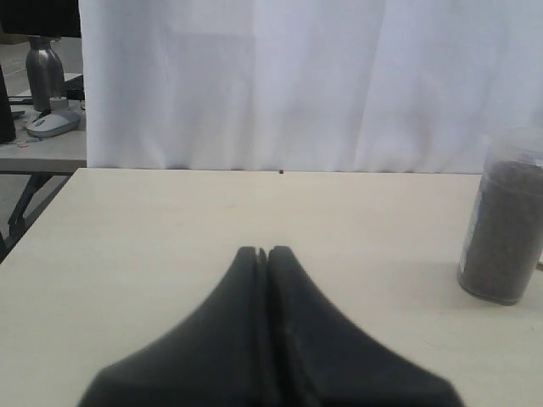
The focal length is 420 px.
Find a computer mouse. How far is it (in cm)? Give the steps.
Position in the image: (52, 125)
Edges: (27, 132), (80, 115)
Span in the image = sqrt((80 - 27)^2 + (132 - 115)^2) = 56 px
Real span: about 11.6 cm
Distance = focal length * real span / span in the image = 420 * 11.6 / 56 = 87.0 cm
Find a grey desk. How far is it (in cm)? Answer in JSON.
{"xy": [43, 153], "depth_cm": 74.1}
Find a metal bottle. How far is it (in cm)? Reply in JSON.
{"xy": [45, 64], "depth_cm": 90.4}
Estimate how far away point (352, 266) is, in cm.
46.9
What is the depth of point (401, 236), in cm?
53.2
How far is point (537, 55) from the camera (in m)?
0.635
